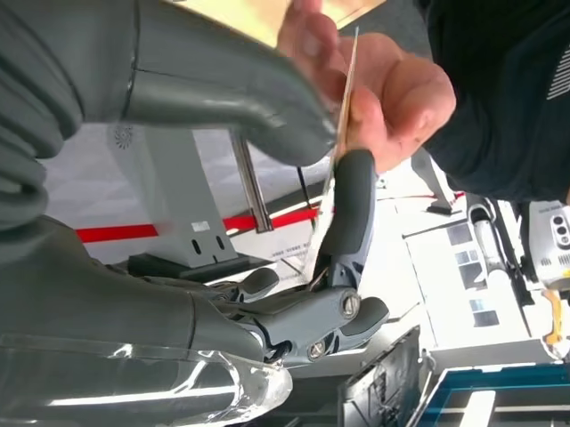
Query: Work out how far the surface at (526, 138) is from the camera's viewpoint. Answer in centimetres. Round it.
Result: It's roughly 61 cm from the lens.
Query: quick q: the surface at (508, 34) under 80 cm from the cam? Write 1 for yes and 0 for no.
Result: 1
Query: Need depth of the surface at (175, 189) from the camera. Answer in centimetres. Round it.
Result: I'd estimate 120 cm.
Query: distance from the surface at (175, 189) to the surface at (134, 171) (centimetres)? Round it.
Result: About 15 cm.
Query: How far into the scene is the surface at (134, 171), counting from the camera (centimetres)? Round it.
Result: Depth: 124 cm.
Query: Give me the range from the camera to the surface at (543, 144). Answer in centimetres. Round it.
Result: The depth is 61 cm.
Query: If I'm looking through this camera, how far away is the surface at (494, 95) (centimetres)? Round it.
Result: I'd estimate 62 cm.
